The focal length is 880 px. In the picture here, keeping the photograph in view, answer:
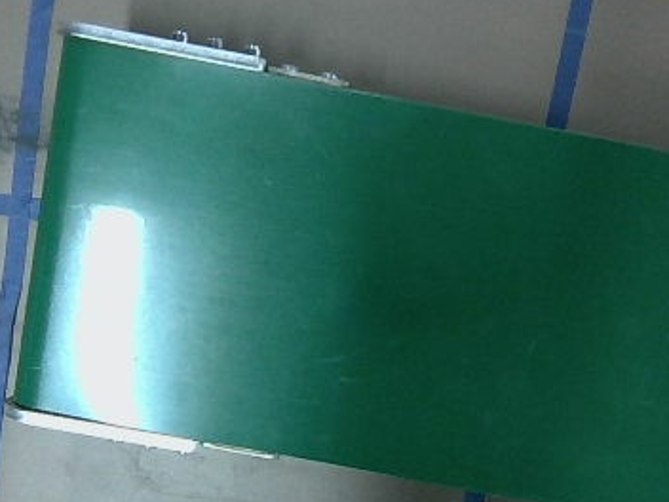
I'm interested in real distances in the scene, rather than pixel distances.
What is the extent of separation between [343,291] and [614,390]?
4.64 inches

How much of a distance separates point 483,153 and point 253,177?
0.091m

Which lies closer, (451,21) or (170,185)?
(170,185)

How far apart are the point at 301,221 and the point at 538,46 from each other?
14.8cm

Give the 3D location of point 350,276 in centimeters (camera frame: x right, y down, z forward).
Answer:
(0.6, 1.0, 35.3)

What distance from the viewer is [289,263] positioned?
35.2 centimetres

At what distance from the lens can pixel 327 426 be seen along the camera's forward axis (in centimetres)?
35.6

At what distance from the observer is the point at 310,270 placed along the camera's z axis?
353 mm

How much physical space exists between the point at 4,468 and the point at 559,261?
0.284m

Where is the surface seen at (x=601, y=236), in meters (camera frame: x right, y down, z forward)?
(0.106, -0.006, 0.353)

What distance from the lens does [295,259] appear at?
13.87 inches

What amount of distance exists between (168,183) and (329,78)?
0.076 m

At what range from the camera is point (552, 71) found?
0.413 meters

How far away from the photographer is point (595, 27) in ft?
1.351

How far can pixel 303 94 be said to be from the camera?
34.7 centimetres

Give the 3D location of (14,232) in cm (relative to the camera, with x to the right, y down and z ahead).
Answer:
(-15.3, -0.9, 41.8)

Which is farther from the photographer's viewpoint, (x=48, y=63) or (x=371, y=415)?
(x=48, y=63)

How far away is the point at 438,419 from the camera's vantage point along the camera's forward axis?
14.02 inches

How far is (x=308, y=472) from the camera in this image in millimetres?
429

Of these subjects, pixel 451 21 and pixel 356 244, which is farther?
pixel 451 21

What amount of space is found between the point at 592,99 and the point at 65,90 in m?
0.235
